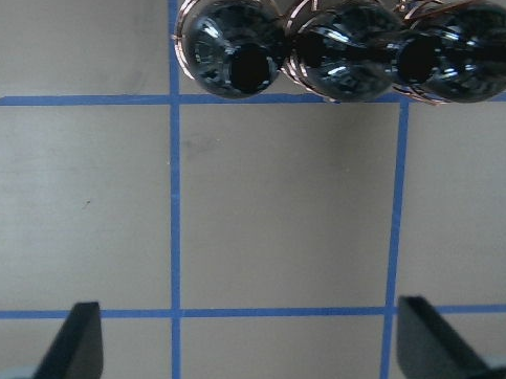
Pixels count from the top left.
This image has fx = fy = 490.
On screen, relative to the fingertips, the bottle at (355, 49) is higher.
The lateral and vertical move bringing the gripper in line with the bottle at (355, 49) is 8 cm right and 9 cm up.
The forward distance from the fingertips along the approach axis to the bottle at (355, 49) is 16 cm.
